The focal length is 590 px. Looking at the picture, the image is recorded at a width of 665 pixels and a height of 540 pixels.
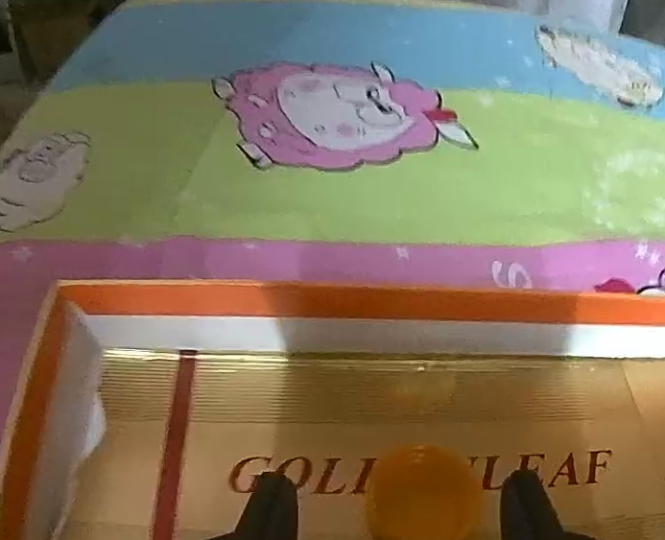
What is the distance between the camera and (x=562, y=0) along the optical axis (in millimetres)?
1120

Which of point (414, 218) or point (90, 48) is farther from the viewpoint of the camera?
point (90, 48)

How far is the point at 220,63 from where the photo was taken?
323 millimetres

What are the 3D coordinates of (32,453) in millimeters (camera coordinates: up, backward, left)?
(-45, -136, 81)

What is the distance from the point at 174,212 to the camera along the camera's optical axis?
9.17 inches

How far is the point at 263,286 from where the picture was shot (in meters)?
0.165

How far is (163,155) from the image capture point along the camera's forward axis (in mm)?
259

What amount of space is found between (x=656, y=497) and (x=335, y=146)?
0.197 m

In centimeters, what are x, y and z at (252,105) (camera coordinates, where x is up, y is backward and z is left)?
(8.4, -29.1, 4.1)

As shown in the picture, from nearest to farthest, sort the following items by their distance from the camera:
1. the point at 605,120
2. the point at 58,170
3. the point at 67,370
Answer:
the point at 67,370, the point at 58,170, the point at 605,120

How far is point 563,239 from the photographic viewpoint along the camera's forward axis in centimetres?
23.0

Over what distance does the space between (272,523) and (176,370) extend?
8.9 cm

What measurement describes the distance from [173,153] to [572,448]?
20.5cm

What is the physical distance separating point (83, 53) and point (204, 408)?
0.920ft

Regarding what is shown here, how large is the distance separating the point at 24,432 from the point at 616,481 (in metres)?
0.169

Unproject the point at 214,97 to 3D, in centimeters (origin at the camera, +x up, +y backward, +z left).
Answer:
(9.0, -29.6, 6.3)

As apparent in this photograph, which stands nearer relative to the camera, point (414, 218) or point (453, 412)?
point (453, 412)

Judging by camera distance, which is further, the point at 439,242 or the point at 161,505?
the point at 439,242

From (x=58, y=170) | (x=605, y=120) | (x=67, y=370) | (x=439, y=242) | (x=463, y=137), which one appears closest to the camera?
(x=67, y=370)

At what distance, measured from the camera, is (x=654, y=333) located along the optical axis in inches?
6.95

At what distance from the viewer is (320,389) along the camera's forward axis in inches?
6.92

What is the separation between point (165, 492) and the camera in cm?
14.9

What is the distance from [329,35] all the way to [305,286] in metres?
0.240
